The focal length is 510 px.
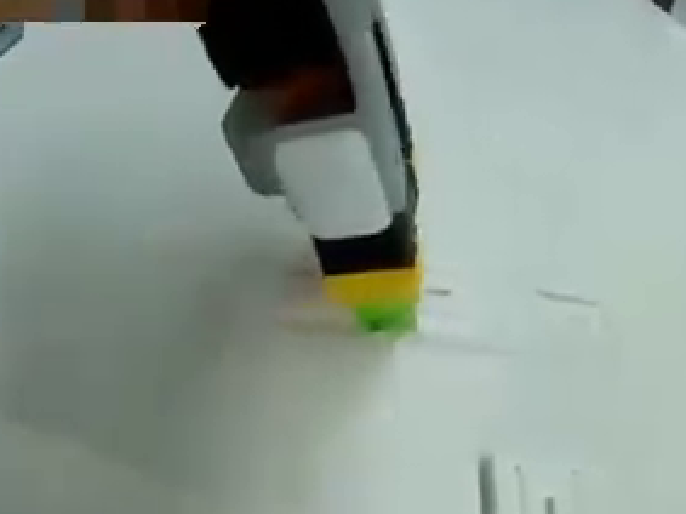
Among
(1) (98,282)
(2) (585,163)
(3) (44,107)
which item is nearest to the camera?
(1) (98,282)

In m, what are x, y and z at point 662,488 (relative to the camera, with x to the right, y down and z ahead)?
(0.130, 0.083, 0.159)

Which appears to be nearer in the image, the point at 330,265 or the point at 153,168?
the point at 330,265

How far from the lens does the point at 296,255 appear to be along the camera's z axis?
212 mm

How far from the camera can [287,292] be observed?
0.198 m

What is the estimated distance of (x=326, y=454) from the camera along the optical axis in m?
0.153

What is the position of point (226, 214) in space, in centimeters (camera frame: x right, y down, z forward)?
(-5.1, -2.0, 22.5)

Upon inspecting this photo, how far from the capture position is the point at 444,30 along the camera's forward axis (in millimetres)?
449

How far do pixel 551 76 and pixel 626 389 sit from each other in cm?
32.2

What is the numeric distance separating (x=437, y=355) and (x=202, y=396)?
0.087 meters

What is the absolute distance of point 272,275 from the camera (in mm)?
203

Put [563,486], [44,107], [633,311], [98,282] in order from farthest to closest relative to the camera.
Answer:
[44,107] → [633,311] → [98,282] → [563,486]

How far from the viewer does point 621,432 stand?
174 mm

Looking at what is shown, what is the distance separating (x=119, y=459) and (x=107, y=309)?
62 millimetres

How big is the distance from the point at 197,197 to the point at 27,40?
0.305 metres

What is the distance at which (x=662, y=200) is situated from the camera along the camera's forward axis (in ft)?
1.004

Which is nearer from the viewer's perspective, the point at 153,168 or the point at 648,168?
the point at 153,168

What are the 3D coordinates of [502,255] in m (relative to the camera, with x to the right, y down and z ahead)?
(0.075, -0.002, 0.232)

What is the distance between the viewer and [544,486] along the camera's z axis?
0.154 m

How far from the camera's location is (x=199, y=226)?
0.711ft

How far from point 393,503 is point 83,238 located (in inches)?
6.53

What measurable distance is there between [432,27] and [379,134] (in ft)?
1.334
